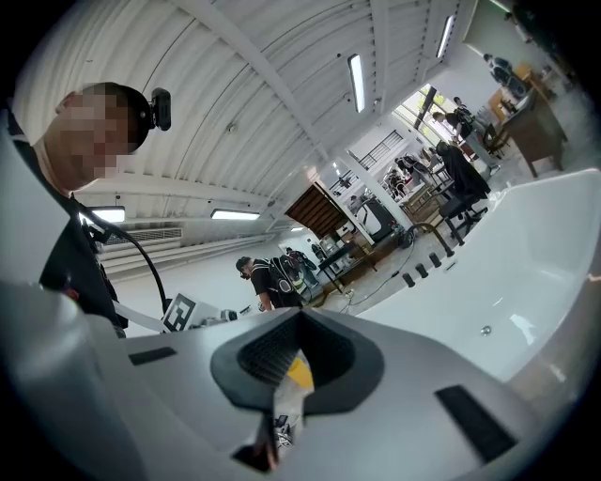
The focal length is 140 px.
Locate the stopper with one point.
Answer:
(485,329)

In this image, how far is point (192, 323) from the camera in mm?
126

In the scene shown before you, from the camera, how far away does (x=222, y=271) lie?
2896 mm

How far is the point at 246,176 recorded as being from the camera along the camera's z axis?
86.32 inches

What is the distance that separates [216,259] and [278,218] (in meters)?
1.92

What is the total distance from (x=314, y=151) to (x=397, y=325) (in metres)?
3.21

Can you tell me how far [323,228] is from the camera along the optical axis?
4.90 meters

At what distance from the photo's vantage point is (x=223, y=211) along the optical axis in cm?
204.2

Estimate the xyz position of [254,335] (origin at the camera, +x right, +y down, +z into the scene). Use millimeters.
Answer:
(-25, 52, 66)

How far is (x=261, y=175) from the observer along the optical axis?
239.9 centimetres

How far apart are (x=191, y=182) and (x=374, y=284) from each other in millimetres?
3217

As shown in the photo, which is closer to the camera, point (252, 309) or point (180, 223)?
point (180, 223)

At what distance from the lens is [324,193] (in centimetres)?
409.4

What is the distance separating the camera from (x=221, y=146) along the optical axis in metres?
1.46

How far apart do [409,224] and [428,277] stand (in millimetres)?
2670

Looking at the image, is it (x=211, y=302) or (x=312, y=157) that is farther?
(x=312, y=157)

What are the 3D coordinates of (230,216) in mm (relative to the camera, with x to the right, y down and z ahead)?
(-1203, -384, 2259)

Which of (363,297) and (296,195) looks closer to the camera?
(363,297)
